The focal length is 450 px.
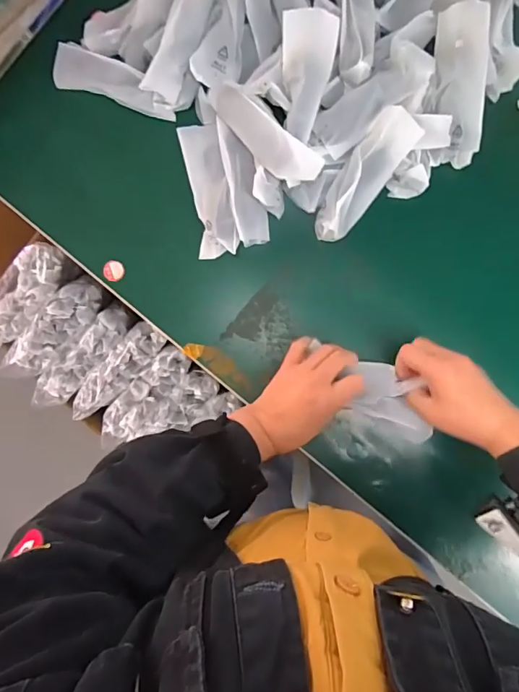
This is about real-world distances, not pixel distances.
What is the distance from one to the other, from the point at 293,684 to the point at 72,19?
2.191ft

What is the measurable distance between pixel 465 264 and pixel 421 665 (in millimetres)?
552

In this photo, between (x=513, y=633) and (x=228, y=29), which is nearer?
(x=513, y=633)

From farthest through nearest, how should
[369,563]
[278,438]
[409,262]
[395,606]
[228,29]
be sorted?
1. [409,262]
2. [228,29]
3. [278,438]
4. [369,563]
5. [395,606]

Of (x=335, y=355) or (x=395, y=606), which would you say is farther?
(x=335, y=355)

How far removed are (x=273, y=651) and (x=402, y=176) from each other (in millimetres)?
469

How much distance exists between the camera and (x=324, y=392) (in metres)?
0.439

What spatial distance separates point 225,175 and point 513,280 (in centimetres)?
40.8

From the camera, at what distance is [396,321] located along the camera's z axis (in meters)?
0.686

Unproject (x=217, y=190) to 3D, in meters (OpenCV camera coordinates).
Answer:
(-0.048, -0.176, 0.506)

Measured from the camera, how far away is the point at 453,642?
212 millimetres

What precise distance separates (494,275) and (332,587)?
1.732 ft

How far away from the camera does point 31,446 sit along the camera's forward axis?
1278mm

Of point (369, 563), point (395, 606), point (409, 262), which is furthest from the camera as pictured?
point (409, 262)

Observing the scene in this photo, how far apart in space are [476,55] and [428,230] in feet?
0.724

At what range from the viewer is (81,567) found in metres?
0.292

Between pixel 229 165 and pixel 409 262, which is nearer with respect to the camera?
pixel 229 165

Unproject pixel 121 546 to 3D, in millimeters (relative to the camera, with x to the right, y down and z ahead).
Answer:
(-101, 147, 328)

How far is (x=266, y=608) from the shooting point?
8.48 inches

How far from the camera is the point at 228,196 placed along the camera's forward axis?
1.648ft

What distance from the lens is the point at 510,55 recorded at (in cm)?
48.4

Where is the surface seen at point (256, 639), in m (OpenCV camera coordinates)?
(-0.001, 0.131, 0.199)

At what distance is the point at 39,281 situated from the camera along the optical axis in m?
0.815
